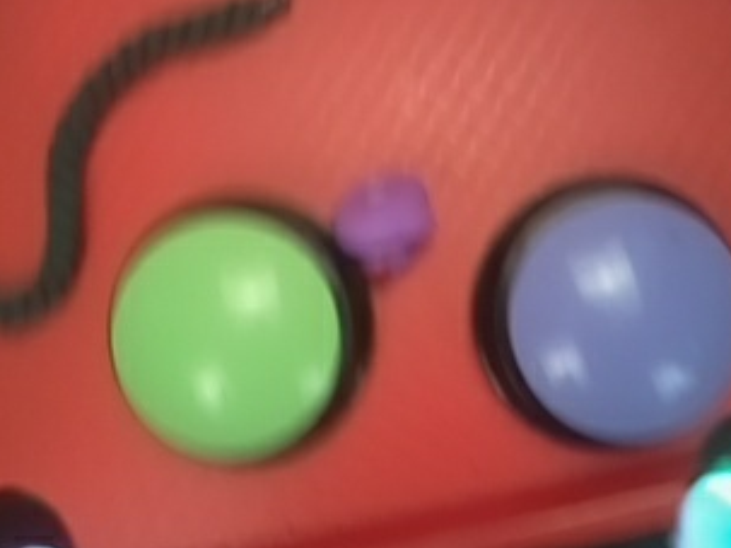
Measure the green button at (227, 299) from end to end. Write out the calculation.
Actual size ≈ 7.7 cm
Opposite edges: (227, 208), (227, 462)
Size in pixels = 462 - 208 = 254 px
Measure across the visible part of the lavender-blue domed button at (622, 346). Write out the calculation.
Actual size ≈ 8.0 cm
Opposite edges: (622, 184), (622, 445)
Size in pixels = 445 - 184 = 261 px
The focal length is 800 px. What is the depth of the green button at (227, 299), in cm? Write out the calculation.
Distance = focal length * actual size / size in pixels = 800 * 7.7 / 254 = 24.3 cm
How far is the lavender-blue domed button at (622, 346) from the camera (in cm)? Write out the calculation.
Distance = focal length * actual size / size in pixels = 800 * 8.0 / 261 = 24.5 cm
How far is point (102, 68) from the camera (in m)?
0.272
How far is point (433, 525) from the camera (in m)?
0.261
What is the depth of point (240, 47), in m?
0.272
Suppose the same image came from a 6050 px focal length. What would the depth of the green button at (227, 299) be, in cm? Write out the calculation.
Distance = focal length * actual size / size in pixels = 6050 * 7.7 / 254 = 183.4 cm
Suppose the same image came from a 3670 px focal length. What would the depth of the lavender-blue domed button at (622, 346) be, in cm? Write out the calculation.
Distance = focal length * actual size / size in pixels = 3670 * 8.0 / 261 = 112.5 cm
